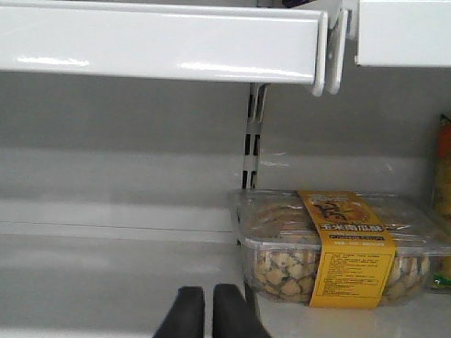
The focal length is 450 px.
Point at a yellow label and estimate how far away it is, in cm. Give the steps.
Position in the image: (357, 254)
Opposite edges: (322, 251), (394, 243)
Apparent size = √((394 − 322)² + (251 − 243)²) = 72 px
Physical size ≈ 7.2 cm
Depth = focal length × physical size / apparent size = 450 × 7.2 / 72 = 45.0 cm
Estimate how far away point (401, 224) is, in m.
0.497
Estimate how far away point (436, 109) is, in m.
0.553
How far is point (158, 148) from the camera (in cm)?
58.7
